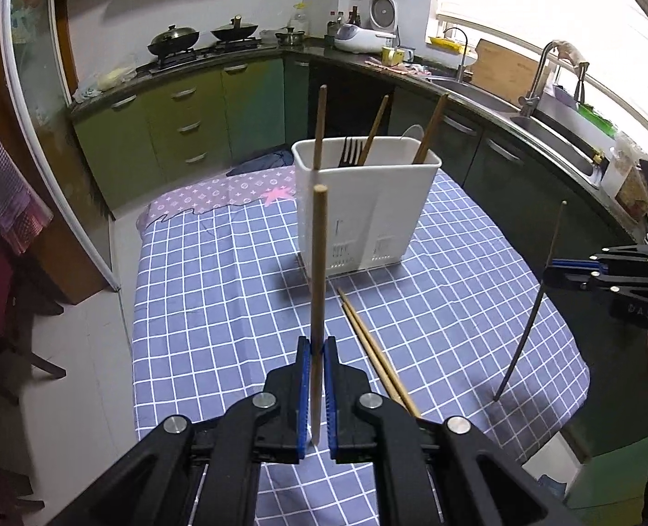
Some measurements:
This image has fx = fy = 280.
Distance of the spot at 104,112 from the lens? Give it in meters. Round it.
It's about 0.98 meters away.

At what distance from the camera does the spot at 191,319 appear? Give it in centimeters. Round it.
Estimated at 31 centimeters.

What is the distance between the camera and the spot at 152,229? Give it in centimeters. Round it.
About 40 centimeters from the camera.

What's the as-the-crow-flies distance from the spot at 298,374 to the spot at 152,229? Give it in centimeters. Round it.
Somewhere around 43 centimeters.

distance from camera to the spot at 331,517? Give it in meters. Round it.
0.18 meters from the camera.

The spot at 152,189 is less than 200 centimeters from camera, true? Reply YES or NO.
YES

